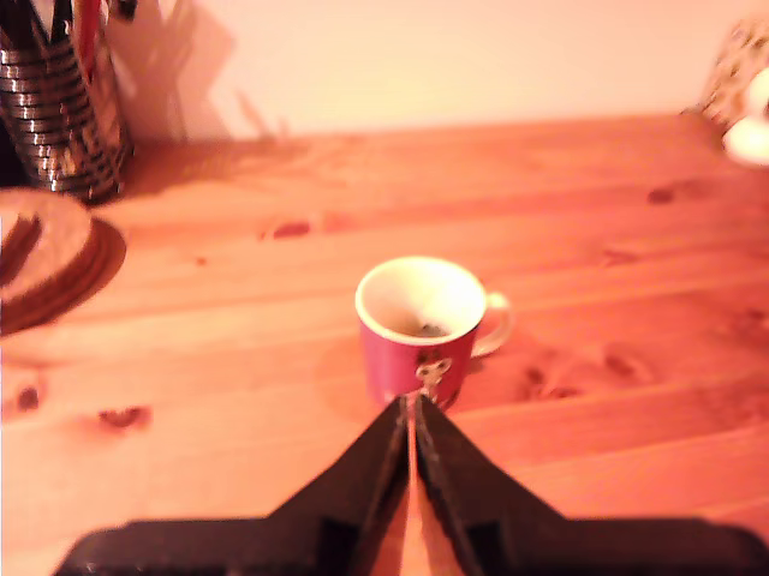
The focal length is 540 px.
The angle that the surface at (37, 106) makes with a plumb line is 3 degrees.
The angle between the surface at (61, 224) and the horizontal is 2 degrees.
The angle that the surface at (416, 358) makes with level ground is 86 degrees.
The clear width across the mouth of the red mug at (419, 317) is 0.08m.
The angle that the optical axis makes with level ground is 40 degrees.
